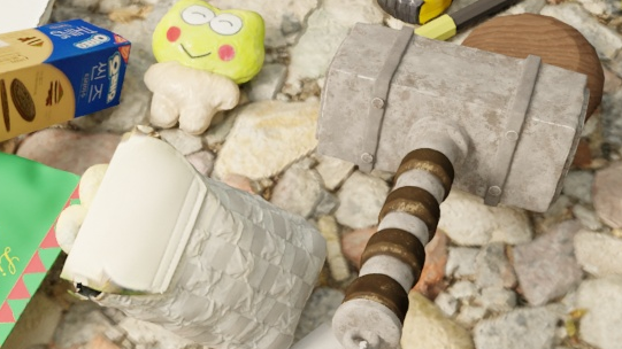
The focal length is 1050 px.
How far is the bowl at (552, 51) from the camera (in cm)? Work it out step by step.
Edge pixels: (471, 29), (600, 105)
Real size ≈ 11.4 cm
Size in the image = √((600 − 471)² + (105 − 29)²) = 150 px
Distance = focal length × real size / size in the image = 1050 × 11.4 / 150 = 79.8 cm
